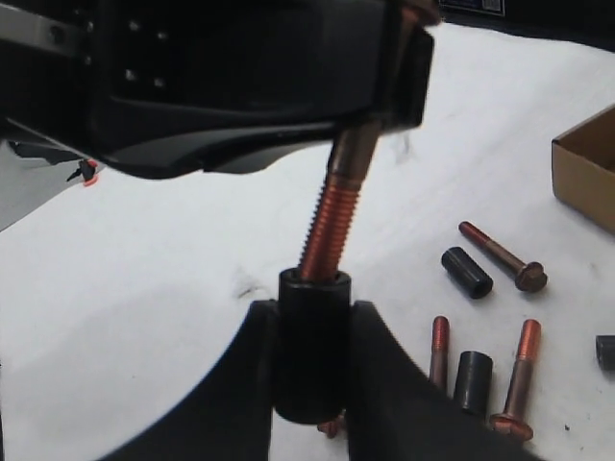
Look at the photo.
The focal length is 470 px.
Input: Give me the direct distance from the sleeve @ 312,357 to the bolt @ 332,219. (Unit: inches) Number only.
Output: 1.2
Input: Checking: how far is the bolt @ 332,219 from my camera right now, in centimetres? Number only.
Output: 10.5
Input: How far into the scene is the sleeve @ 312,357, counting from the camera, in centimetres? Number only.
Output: 10.4
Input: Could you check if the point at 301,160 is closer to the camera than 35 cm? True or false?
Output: False
